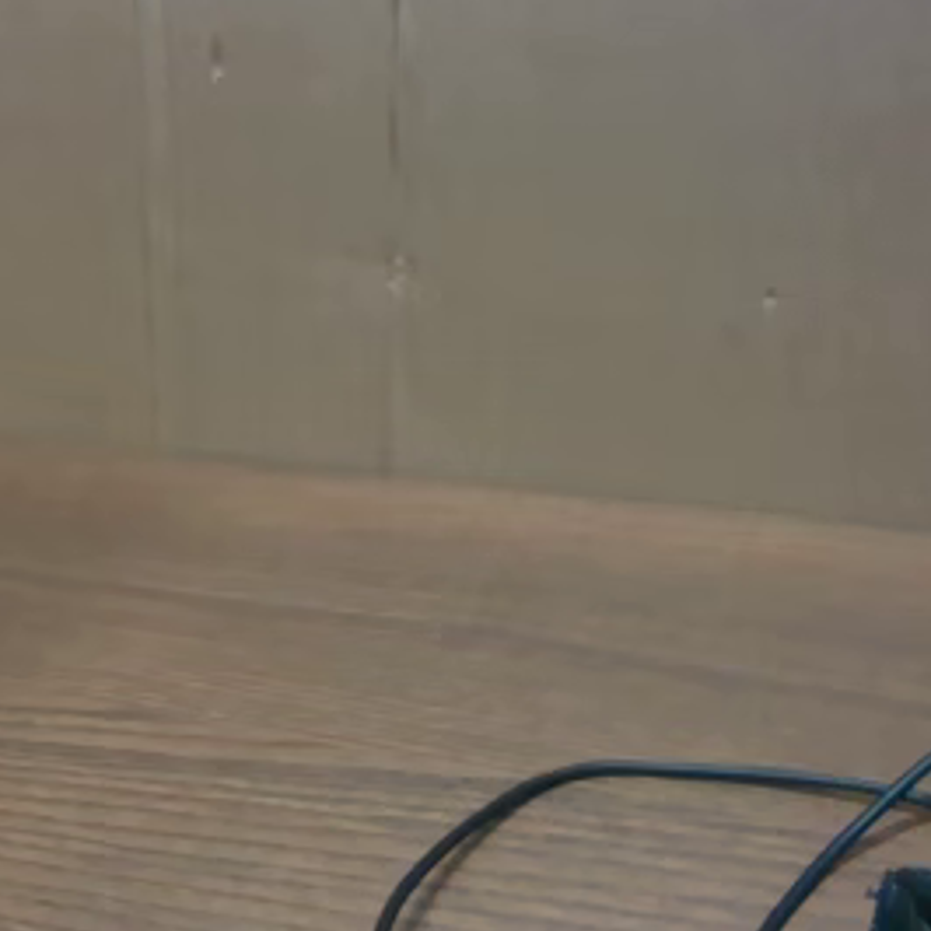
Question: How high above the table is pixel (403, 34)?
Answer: 9.3 inches.

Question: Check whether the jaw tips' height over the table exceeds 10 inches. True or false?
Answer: False.

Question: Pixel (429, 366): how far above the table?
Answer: 2.6 inches.

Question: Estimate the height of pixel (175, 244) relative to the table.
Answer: 5.0 inches.

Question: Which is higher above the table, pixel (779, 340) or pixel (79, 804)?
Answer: Pixel (779, 340).

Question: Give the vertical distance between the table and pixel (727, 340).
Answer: 3.6 inches.

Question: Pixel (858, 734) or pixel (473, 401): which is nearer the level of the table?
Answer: Pixel (858, 734).

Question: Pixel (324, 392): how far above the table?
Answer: 1.8 inches.

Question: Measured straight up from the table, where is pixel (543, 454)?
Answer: 0.8 inches.

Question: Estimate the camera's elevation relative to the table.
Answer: 10.3 inches.

